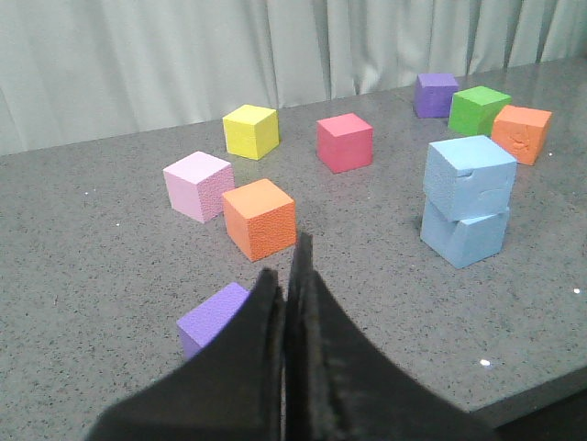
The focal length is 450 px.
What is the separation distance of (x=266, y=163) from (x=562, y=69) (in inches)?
28.09

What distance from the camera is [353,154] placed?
0.64 m

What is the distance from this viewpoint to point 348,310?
1.426ft

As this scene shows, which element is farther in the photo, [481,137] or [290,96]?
[290,96]

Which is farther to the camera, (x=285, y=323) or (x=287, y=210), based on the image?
(x=287, y=210)

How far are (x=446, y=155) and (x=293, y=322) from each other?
36.5cm

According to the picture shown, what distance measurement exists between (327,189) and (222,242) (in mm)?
168

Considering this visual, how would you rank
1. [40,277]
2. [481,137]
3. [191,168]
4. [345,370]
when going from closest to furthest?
[345,370] → [481,137] → [40,277] → [191,168]

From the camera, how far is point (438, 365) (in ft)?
1.25

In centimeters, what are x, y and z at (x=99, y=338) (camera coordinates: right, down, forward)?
(-18.1, 12.9, 42.2)

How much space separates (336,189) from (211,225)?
0.17 m

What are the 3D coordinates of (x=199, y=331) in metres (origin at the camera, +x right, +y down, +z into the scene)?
(-0.073, 0.101, 0.348)

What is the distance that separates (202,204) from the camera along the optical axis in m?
0.55

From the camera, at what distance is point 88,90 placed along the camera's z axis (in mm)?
741

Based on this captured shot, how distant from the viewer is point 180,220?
1.876 feet

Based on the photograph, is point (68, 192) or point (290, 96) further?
point (290, 96)

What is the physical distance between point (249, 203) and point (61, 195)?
0.32 meters

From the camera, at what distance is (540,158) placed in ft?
2.16

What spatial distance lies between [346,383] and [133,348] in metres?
0.39

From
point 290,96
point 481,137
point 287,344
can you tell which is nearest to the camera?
point 287,344

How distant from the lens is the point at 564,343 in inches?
15.48

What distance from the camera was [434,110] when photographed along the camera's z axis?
2.575ft

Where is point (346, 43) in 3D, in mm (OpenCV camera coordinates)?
(96, -289, 834)
